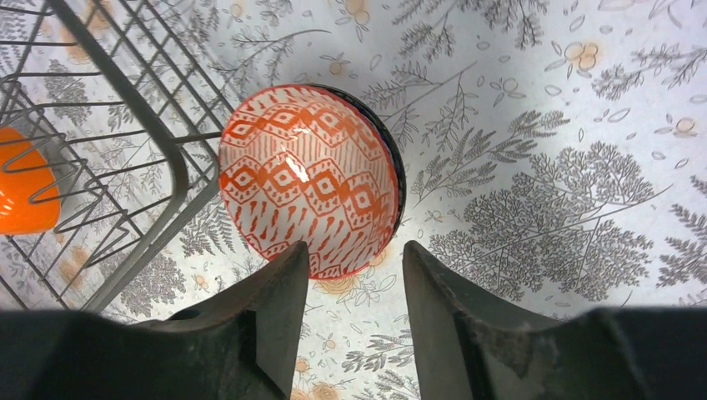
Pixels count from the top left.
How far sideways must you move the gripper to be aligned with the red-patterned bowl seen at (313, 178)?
left: 1.9 cm

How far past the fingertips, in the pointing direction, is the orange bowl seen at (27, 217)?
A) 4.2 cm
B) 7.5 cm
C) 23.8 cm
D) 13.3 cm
D

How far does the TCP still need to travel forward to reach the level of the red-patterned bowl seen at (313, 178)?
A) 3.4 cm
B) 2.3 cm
A

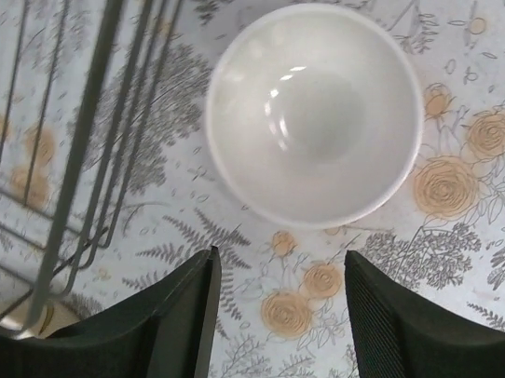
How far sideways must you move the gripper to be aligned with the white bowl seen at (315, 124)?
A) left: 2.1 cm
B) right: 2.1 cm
B

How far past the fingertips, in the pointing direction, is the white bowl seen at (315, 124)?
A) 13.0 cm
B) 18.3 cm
A

